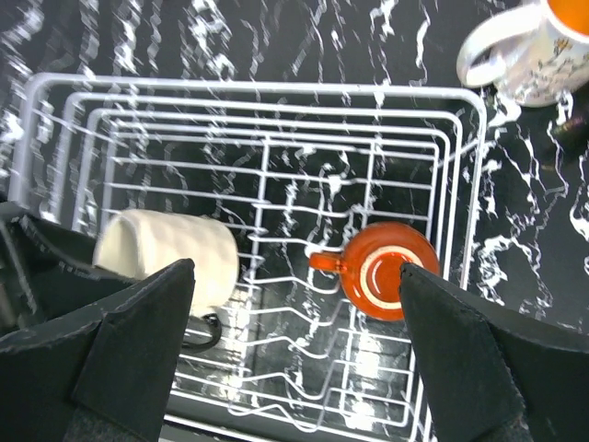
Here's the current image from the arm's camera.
Seen from the camera, the point at (325, 205) lies at a depth of 390 millimeters.
The vector from the point at (325, 205) to the point at (225, 293) has a length of 147 millimeters.
From the viewpoint of this photo, the point at (40, 83) is 335 millimeters away.
For the point at (449, 40) versus the point at (535, 33), the deeper object is the point at (449, 40).
Comparing the point at (225, 293) with the point at (64, 323), the nearer to the camera is the point at (64, 323).
The point at (93, 381) is at a depth of 78 millimeters.
